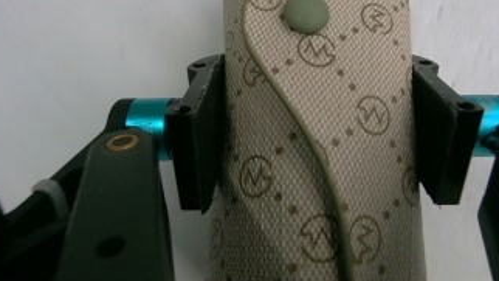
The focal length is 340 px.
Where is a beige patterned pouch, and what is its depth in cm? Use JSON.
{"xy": [316, 210], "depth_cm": 7.0}
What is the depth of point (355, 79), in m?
0.078
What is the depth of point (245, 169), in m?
0.076
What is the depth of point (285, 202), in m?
0.071
